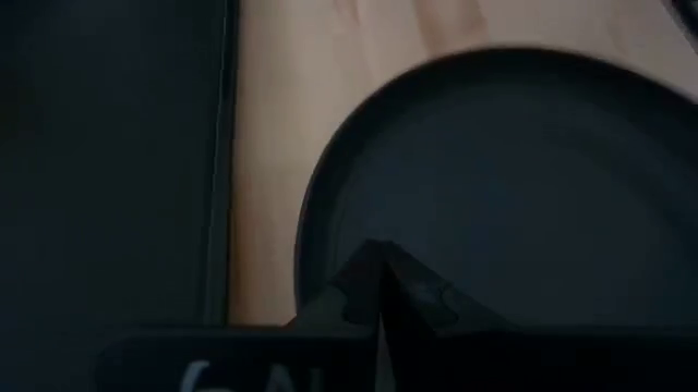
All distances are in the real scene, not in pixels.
Input: Distance of the spot at pixel (x=338, y=66) relative to the spot at pixel (x=104, y=261)? No need to be exact.
Output: Around 180 millimetres
Input: Distance, the spot at pixel (x=132, y=198) to the spot at pixel (x=0, y=219)? No need to be exact.
Output: Around 66 millimetres
Input: Is the spot at pixel (x=401, y=185) out past 100 millimetres from the camera? Yes or no?
Output: Yes
Input: Is the spot at pixel (x=338, y=66) in front of the spot at pixel (x=104, y=261), as seen from the camera? Yes or no?
Output: No
Input: I want to know how far the spot at pixel (x=132, y=198) is from the camera. No need to be exact.
Output: Around 192 millimetres
